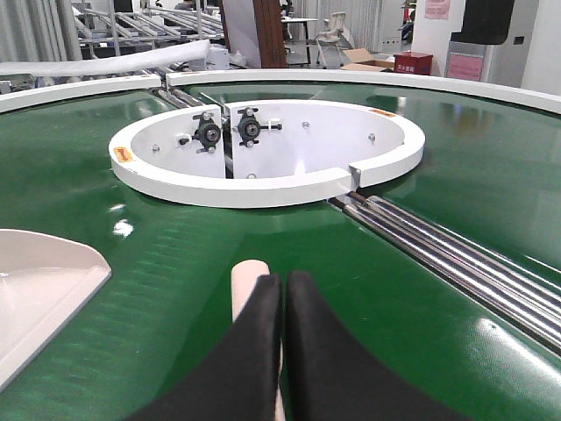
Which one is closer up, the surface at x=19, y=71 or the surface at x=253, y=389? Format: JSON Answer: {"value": "surface at x=253, y=389"}
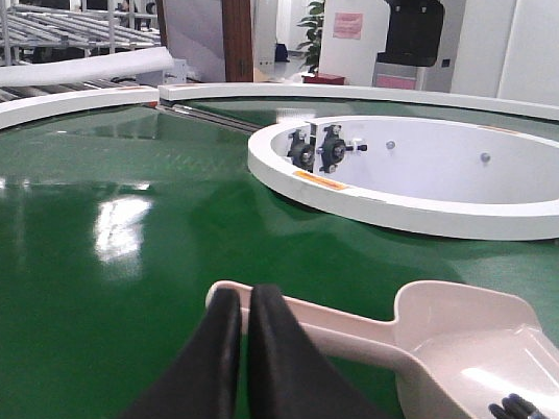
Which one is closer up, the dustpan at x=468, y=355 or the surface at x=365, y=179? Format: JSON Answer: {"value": "dustpan at x=468, y=355"}
